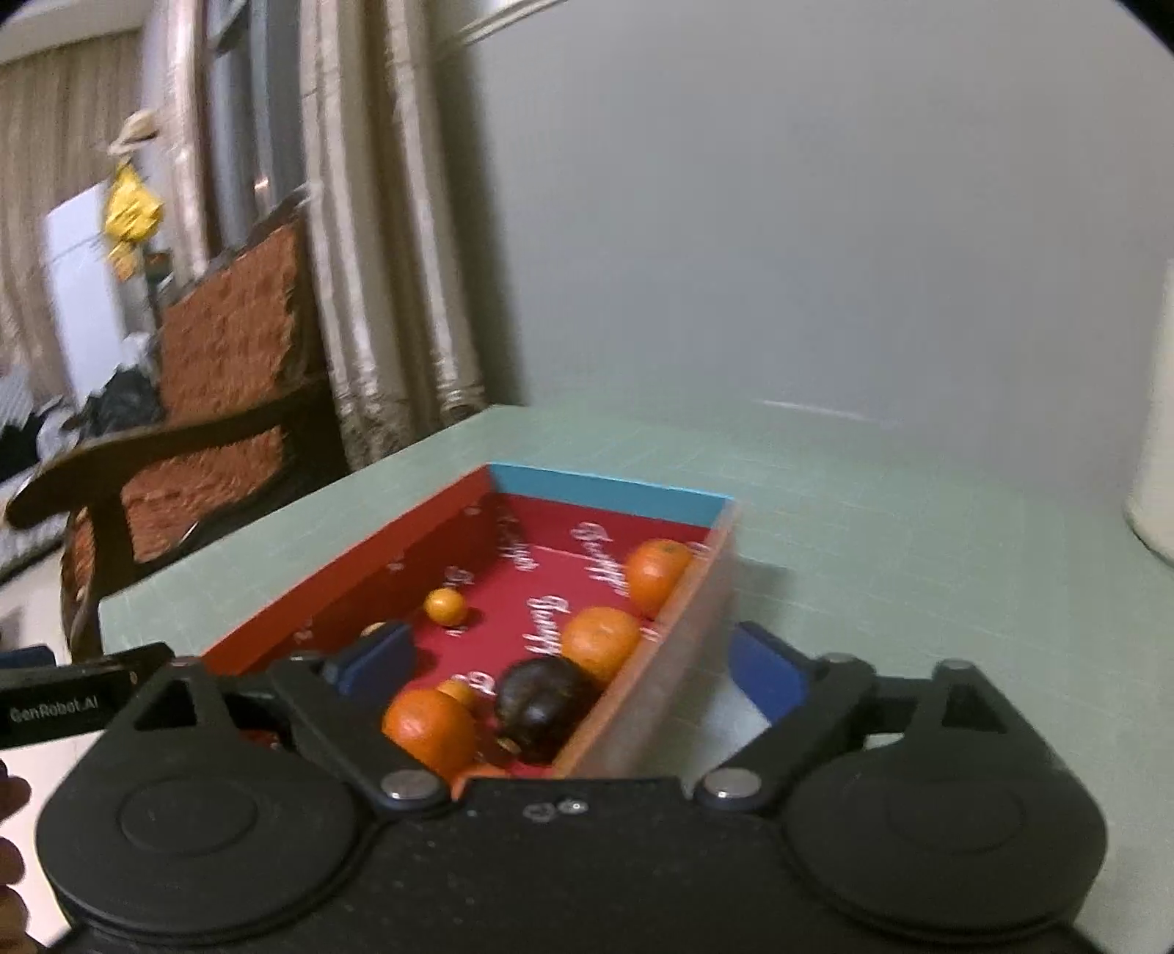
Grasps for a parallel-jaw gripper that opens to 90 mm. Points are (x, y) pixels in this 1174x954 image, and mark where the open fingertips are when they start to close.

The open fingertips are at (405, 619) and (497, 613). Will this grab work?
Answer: No

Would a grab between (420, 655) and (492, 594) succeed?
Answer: Yes

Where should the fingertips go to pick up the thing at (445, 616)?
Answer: [[425, 645], [476, 597]]

